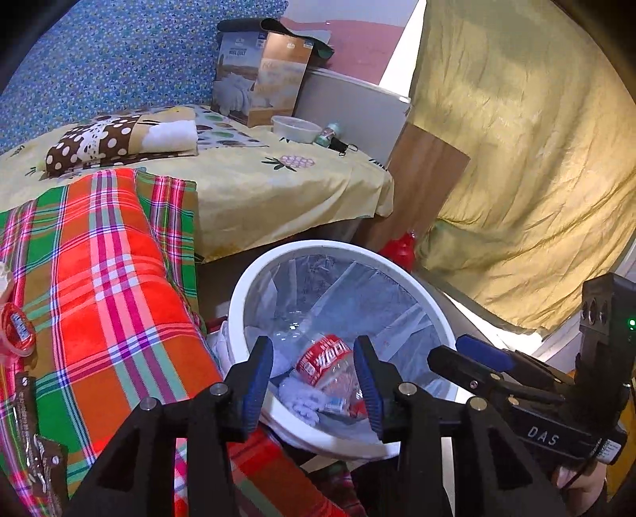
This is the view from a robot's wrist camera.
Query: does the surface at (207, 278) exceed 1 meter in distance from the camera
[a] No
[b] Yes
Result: a
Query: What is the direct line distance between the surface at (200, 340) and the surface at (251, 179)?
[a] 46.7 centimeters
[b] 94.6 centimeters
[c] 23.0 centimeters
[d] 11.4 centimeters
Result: a
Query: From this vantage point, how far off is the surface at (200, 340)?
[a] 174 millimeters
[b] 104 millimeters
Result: a
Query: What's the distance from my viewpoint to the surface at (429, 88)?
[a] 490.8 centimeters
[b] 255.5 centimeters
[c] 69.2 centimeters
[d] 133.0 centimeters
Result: c
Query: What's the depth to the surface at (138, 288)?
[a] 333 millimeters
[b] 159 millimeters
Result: b
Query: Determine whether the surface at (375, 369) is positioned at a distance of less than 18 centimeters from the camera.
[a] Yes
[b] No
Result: a
